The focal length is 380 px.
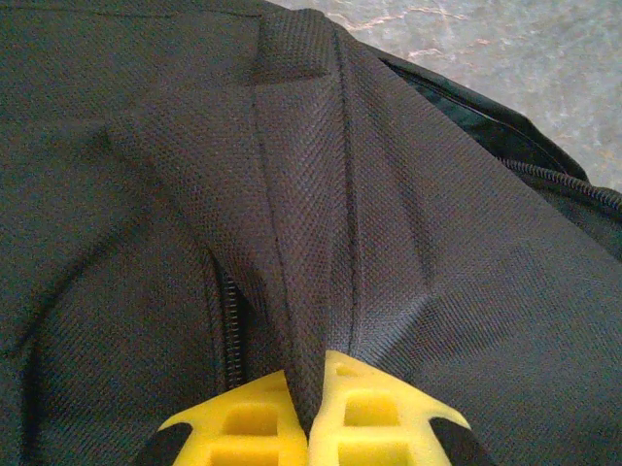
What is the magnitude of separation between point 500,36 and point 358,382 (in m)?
0.442

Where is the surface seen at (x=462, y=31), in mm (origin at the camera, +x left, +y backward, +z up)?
(-155, -376, 201)

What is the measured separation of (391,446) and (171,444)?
32mm

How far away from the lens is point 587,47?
443 mm

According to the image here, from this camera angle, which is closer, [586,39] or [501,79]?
[501,79]

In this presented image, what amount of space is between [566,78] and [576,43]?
0.049 metres

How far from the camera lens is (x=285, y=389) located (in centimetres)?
7.3

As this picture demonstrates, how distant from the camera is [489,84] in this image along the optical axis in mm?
386

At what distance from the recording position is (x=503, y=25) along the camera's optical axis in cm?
39.7

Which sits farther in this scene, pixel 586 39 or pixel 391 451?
pixel 586 39

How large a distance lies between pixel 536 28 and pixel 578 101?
96 millimetres

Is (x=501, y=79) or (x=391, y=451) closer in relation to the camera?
(x=391, y=451)

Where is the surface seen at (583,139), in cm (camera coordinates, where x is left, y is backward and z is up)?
(-31.8, -43.4, 10.9)

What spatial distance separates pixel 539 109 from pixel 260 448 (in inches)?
18.51

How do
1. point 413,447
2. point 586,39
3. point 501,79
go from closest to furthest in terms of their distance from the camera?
point 413,447
point 501,79
point 586,39

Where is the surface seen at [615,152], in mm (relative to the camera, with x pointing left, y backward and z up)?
(-371, -454, 97)

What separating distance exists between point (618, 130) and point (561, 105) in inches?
3.96

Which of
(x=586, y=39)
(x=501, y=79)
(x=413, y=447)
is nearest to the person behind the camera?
(x=413, y=447)

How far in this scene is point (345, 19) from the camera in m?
0.328

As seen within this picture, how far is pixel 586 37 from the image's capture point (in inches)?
17.46

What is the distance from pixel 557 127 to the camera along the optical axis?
0.419 m

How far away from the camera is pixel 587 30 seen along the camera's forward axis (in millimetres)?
445

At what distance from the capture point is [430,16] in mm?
362
